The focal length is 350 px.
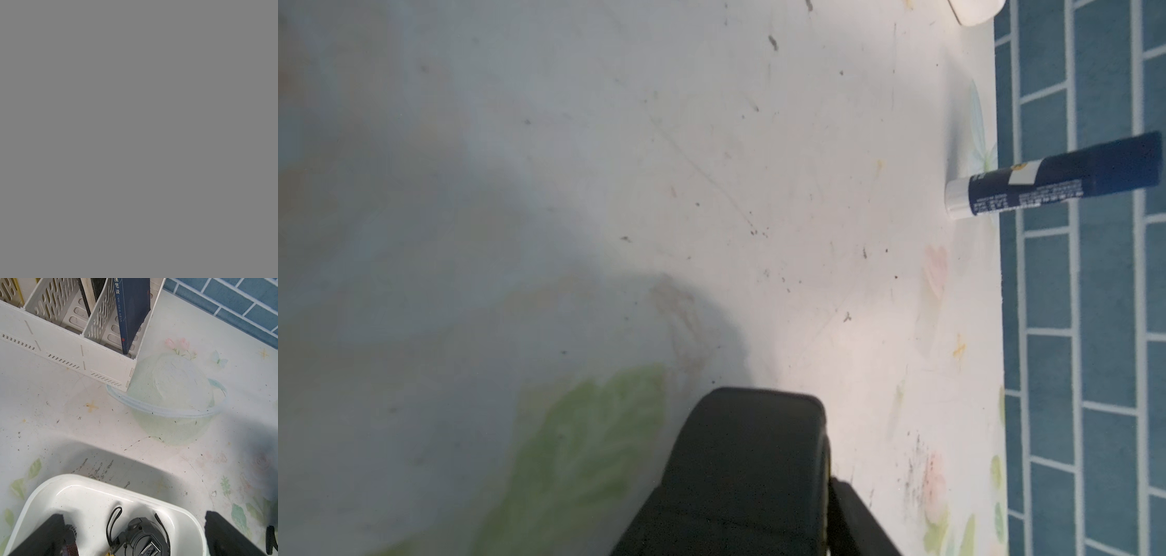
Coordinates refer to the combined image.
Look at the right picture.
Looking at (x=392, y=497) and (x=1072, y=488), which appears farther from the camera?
(x=1072, y=488)

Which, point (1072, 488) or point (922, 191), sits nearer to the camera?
point (922, 191)

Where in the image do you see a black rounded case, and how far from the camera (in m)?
(742, 488), 0.073 m

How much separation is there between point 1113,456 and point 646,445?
447 millimetres

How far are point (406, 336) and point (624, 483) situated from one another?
5.6 cm

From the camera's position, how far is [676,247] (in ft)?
0.341

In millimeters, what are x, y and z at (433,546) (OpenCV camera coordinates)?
(-55, 48, 67)

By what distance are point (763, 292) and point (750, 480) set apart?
62 millimetres

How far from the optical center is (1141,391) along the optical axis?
0.282 m

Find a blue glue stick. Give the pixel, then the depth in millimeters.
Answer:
[1049, 177], 195 millimeters

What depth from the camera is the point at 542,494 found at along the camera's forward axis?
0.259 ft

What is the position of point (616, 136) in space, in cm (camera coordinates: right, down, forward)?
(-2.7, -3.4, 9.5)

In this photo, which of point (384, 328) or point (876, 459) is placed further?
point (876, 459)

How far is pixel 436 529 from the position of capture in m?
0.068

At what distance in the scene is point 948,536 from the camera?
0.222m

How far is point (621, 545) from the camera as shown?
2.80 inches

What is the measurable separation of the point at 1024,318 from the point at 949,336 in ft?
0.654

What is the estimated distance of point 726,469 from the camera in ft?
0.255

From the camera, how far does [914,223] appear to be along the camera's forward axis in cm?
20.5
